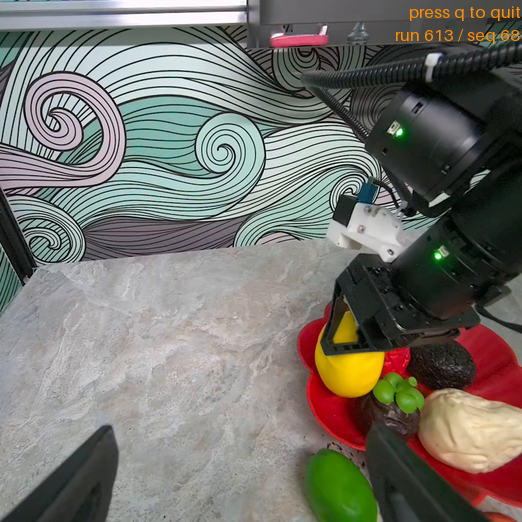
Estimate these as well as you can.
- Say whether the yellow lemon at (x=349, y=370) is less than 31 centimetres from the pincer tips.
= yes
